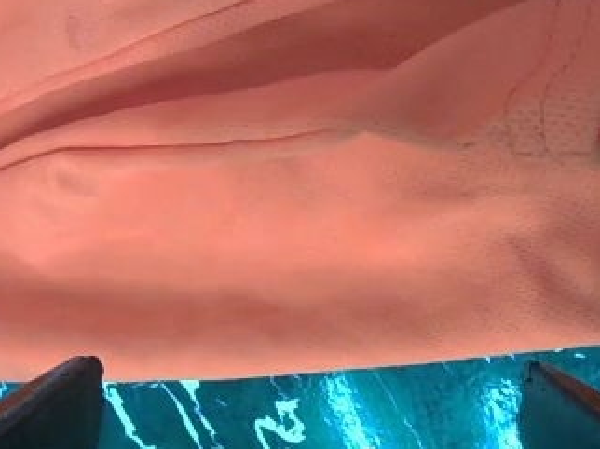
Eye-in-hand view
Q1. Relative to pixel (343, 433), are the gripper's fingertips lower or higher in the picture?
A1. higher

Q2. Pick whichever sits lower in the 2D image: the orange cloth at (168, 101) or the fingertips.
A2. the fingertips

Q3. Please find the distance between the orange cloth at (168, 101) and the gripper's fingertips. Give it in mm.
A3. 77

